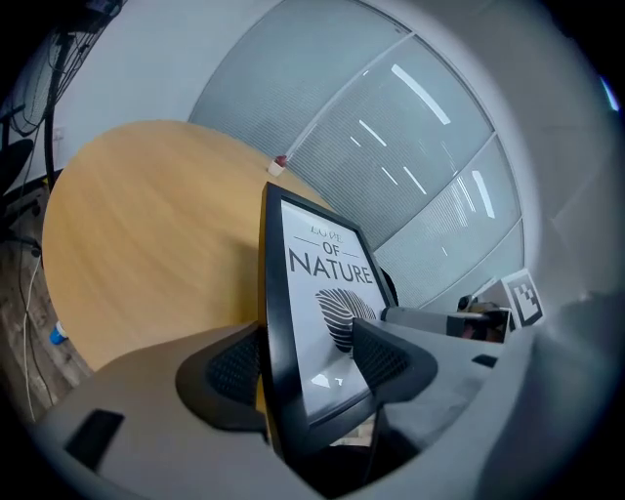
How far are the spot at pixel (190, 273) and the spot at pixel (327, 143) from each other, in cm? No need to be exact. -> It comes to 117 cm.
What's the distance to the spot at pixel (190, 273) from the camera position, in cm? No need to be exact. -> 12 cm from the camera.
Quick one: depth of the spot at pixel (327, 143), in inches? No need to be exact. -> Around 37 in.
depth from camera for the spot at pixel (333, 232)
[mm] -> The spot at pixel (333, 232) sits about 171 mm away.
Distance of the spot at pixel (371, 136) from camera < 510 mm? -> No
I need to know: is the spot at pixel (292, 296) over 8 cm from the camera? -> Yes
